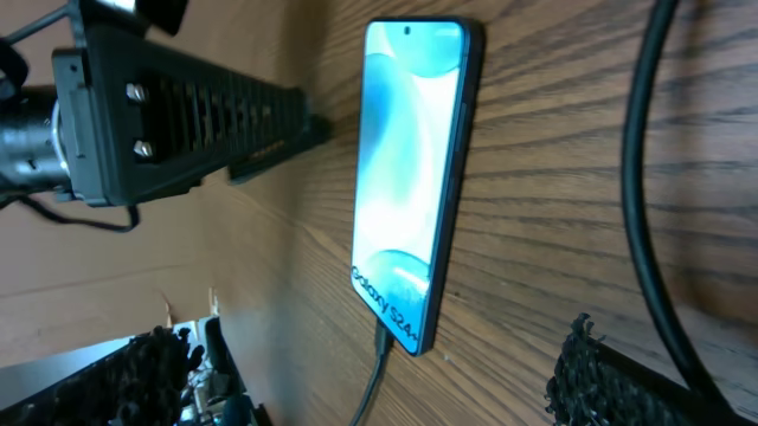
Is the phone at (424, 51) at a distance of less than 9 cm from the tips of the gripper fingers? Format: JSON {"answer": false}
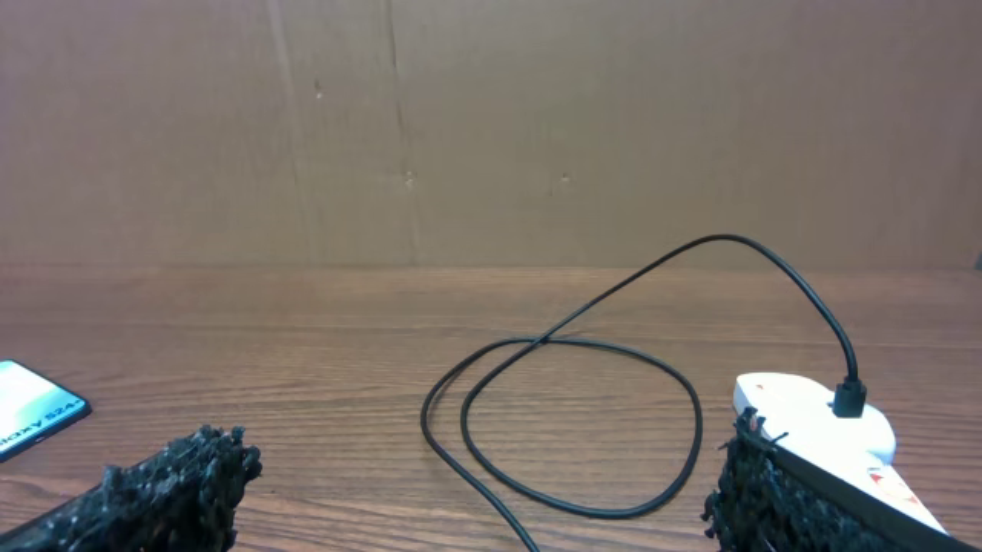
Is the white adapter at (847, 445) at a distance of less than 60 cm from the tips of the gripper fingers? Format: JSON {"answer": true}
